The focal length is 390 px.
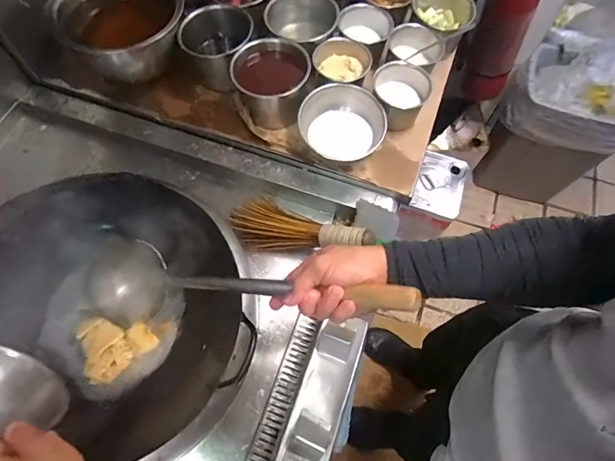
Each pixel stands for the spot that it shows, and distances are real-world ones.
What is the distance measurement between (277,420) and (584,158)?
1470 millimetres

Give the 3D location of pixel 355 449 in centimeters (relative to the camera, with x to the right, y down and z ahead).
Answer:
(15.6, 70.9, 125.2)

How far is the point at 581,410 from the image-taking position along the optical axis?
0.282m

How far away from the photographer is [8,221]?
636 millimetres

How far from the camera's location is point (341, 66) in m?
0.833

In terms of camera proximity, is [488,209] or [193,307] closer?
[193,307]

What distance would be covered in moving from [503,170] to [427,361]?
827mm

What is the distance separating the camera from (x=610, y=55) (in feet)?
3.747

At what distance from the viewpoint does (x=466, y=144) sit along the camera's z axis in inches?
52.69

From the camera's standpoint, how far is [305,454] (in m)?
0.586

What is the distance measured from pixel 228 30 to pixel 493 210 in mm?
1229

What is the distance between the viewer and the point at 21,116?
2.763ft

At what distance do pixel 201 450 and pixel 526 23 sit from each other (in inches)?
50.41

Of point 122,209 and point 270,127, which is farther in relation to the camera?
point 270,127

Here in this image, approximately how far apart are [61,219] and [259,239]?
348mm

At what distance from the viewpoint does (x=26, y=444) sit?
0.367 meters

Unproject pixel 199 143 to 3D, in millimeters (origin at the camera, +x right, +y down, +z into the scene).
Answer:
(-241, -195, 853)

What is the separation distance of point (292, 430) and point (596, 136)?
122.2cm

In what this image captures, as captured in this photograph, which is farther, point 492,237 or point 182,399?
point 182,399

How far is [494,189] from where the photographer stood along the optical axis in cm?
162.4

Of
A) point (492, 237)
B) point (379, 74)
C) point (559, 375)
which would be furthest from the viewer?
point (379, 74)

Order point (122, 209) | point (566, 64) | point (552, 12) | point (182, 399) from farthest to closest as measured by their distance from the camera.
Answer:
point (566, 64) → point (552, 12) → point (122, 209) → point (182, 399)

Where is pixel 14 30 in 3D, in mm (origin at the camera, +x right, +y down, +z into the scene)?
(-595, -407, 774)
